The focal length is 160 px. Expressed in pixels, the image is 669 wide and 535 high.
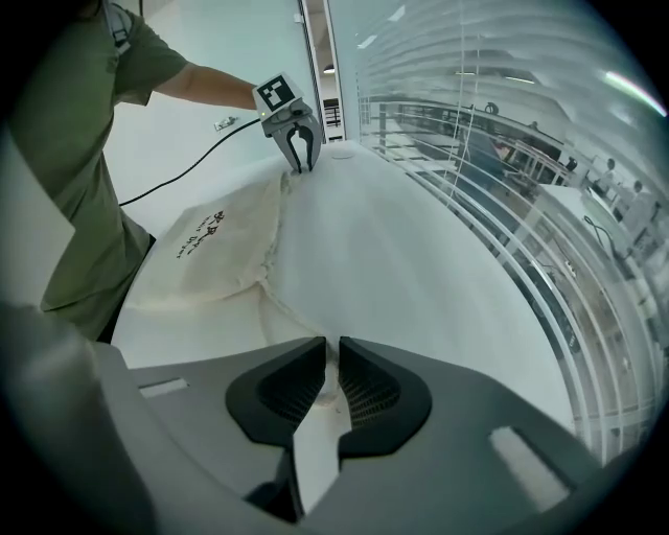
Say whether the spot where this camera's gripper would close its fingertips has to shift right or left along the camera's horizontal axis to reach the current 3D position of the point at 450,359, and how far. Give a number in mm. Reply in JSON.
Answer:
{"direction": "right", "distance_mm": 94}

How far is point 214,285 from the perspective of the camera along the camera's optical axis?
0.151 meters

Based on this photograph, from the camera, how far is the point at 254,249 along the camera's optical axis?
0.578ft

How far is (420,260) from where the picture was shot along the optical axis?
0.152 m

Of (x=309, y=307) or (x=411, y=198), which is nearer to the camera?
(x=309, y=307)

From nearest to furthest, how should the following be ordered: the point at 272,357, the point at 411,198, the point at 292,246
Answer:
the point at 272,357 < the point at 292,246 < the point at 411,198

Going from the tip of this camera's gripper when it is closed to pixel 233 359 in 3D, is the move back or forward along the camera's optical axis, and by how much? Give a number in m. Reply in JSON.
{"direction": "back", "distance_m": 0.044}

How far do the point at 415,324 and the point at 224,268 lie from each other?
8.02 inches

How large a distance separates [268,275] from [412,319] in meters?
0.146

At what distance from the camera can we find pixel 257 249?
0.175 metres

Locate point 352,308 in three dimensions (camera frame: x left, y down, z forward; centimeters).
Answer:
(-1.5, 3.9, 13.1)

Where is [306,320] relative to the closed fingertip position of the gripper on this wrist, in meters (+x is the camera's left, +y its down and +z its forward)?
(0.018, -0.004, 0.023)

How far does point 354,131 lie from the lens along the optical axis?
0.475 metres

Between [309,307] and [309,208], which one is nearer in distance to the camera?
[309,307]

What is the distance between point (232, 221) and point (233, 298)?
140 millimetres

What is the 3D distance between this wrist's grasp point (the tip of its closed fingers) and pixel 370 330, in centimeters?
3.6

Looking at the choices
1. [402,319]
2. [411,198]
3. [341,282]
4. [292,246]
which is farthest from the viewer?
[411,198]

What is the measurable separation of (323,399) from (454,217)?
0.258m

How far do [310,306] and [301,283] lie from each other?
1.08 inches

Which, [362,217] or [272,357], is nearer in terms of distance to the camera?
[272,357]

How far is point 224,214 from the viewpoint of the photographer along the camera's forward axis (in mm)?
236

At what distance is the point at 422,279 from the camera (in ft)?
0.456

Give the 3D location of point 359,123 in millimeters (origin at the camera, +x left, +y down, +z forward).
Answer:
(-80, -474, 430)

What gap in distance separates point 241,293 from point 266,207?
5.96 inches

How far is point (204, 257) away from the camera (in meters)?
0.174

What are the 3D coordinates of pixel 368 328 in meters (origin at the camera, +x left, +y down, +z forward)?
(-0.026, 0.052, 0.119)

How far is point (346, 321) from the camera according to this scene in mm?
125
